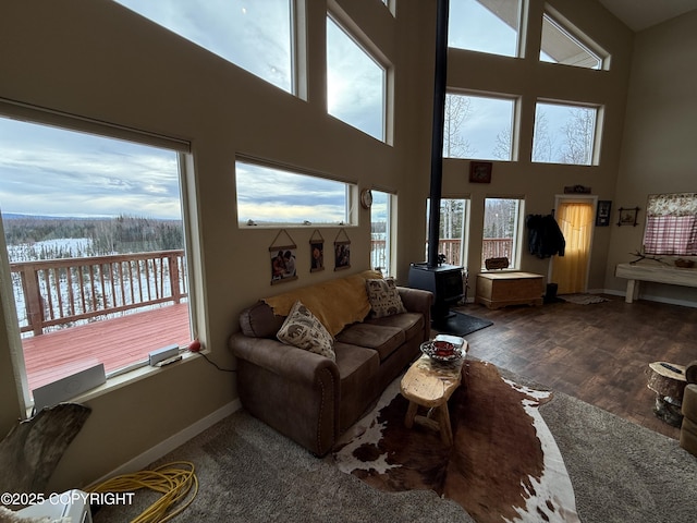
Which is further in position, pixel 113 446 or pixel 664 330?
pixel 664 330

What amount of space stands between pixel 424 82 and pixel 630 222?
184 inches

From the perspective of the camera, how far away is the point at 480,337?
3576mm

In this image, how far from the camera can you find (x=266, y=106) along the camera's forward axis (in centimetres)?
230

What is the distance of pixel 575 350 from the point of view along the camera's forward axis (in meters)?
3.17

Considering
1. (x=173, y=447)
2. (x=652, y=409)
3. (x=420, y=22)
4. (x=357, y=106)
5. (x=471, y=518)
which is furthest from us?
(x=420, y=22)

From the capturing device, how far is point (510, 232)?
5312 millimetres

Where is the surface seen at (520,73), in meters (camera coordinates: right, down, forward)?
(2.90, -3.17, 4.80)

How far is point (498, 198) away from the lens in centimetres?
508

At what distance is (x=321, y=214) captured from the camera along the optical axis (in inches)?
124

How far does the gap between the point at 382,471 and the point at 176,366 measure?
1.41m

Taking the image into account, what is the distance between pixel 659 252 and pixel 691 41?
346 cm

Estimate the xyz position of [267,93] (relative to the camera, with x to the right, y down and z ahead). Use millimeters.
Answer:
(-659, -1367, 2309)

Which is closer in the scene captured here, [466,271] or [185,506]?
[185,506]

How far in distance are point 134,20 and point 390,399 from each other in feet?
9.69

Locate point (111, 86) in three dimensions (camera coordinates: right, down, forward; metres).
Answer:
(-1.22, -0.90, 1.46)

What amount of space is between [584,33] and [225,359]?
7.61 metres

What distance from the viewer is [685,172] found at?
186 inches

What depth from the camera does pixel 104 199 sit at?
163 cm

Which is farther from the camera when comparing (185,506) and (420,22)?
(420,22)

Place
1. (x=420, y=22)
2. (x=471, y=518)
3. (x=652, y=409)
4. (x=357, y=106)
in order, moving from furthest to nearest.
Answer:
(x=420, y=22), (x=357, y=106), (x=652, y=409), (x=471, y=518)

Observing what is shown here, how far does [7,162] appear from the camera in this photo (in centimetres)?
131

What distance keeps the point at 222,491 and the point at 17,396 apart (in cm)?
106
